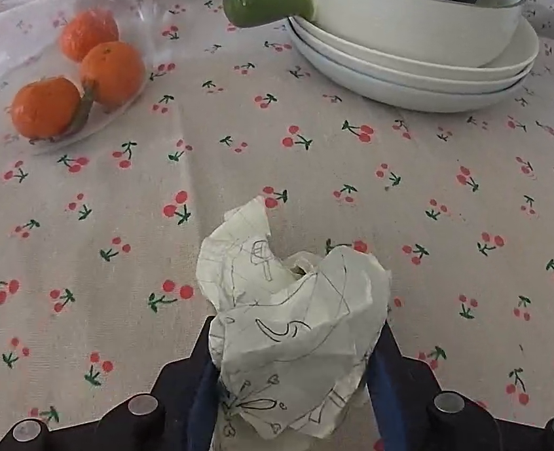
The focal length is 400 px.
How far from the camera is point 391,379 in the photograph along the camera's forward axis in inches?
3.23

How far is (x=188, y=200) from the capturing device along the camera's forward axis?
6.89 inches

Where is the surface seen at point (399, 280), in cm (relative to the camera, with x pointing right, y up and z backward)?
(5.1, -2.3, -16.1)

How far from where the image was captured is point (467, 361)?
0.465 feet

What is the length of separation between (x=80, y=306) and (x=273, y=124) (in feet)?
0.425

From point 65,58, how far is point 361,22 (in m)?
0.192

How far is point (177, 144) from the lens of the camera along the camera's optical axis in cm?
19.3

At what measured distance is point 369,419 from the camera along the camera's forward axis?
12.9 centimetres

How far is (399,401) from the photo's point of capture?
75 millimetres

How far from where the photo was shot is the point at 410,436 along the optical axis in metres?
0.066

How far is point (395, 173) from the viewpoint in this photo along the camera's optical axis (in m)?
0.194

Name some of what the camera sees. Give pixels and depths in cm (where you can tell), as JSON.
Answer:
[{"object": "glass jug", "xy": [42, 24]}, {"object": "cherry-print cloth", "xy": [441, 189], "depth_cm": 19.2}]

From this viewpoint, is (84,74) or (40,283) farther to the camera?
(84,74)

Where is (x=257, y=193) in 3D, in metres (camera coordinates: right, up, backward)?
(-0.009, 0.015, -0.180)

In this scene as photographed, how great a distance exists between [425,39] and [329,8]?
5.4 cm

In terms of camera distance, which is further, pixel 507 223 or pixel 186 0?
pixel 186 0

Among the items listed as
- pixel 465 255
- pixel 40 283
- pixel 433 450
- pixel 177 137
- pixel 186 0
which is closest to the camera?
pixel 433 450
